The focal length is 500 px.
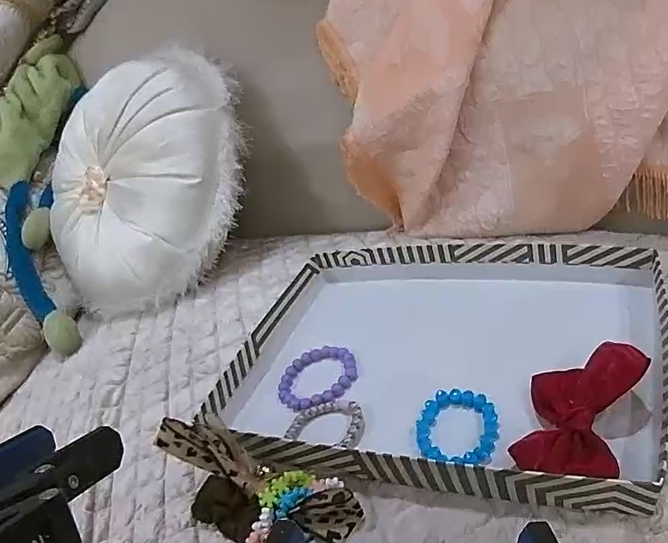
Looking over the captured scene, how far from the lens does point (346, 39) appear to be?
21.64 inches

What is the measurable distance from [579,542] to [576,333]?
0.17 meters

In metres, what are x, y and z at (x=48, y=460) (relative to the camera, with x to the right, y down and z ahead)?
(-0.107, 0.061, 0.155)

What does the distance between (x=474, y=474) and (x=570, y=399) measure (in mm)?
84

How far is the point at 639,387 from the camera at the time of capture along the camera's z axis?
285 millimetres

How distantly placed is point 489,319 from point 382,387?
0.344 ft

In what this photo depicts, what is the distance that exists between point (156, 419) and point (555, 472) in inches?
14.40

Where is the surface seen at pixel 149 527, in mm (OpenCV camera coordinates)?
(-148, 184, 332)

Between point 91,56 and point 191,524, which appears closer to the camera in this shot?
point 191,524

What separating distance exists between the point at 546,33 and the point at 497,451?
382 mm

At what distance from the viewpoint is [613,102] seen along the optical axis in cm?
38.0

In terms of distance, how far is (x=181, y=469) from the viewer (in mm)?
378

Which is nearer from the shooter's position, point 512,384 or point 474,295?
point 512,384

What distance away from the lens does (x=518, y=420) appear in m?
0.30

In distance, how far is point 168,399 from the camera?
476 mm

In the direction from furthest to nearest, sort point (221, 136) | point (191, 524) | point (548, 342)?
point (221, 136), point (548, 342), point (191, 524)

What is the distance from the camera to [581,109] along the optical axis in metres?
0.41

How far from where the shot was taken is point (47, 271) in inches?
29.63

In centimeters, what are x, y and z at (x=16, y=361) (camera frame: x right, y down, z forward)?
(-50.3, 10.3, 67.6)

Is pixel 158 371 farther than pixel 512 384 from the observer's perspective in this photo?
Yes

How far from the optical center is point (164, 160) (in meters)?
0.60

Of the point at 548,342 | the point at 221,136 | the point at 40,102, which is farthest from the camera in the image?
the point at 40,102

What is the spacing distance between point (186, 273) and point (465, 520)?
47.4 centimetres
